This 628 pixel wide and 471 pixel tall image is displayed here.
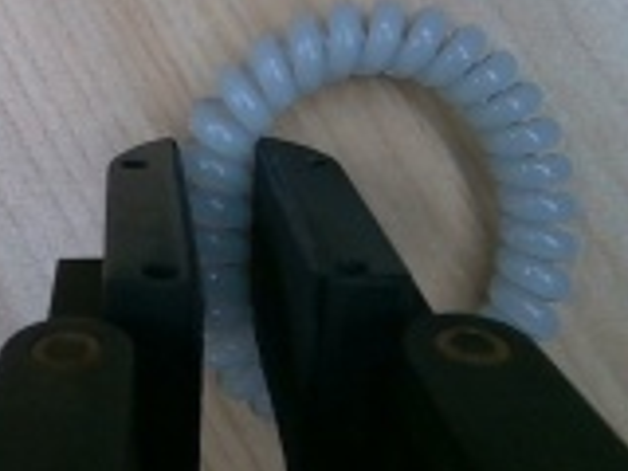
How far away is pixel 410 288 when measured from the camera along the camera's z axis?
77mm

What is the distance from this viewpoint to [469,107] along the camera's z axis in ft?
0.323

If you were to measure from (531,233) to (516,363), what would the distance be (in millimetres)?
35

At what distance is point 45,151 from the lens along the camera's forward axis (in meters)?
0.109

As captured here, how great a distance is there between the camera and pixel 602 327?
0.401 feet

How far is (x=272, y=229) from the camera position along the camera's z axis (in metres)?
0.086

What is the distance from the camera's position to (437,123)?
109mm

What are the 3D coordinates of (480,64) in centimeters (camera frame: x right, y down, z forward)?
(1.9, -2.1, 10.6)

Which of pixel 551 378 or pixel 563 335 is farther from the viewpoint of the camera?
pixel 563 335

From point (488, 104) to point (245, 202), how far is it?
2.9cm

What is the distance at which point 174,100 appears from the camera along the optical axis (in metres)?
0.108

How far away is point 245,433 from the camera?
0.366 ft

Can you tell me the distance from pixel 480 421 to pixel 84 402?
0.028m

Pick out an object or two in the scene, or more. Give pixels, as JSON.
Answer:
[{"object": "pale spiral hair tie", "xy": [414, 127]}]

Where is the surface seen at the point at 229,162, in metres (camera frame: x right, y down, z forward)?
(-0.009, -0.008, 0.092)

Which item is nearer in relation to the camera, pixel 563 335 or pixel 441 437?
pixel 441 437

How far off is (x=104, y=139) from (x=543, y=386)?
64mm
